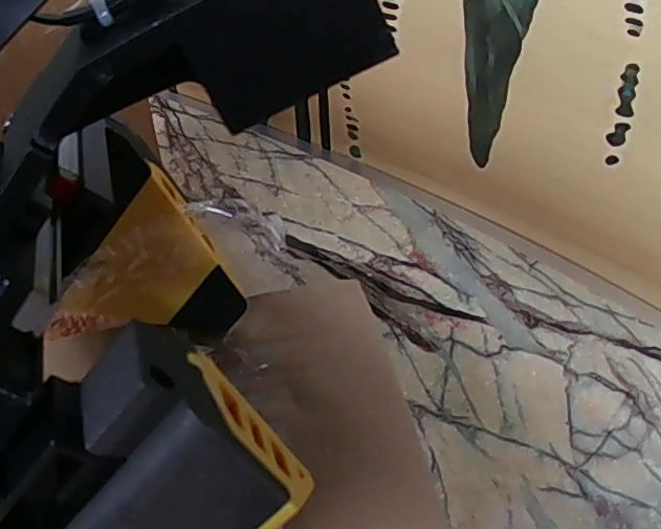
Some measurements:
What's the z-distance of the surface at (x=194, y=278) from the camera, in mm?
228 mm.
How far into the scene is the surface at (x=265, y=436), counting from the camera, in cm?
15.3 cm.
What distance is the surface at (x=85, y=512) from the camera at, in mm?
133 mm.
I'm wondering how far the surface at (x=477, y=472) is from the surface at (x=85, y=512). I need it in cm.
29.7 cm.
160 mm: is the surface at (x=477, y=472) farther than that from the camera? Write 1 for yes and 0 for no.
1
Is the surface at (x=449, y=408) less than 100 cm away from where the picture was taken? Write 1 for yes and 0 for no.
1
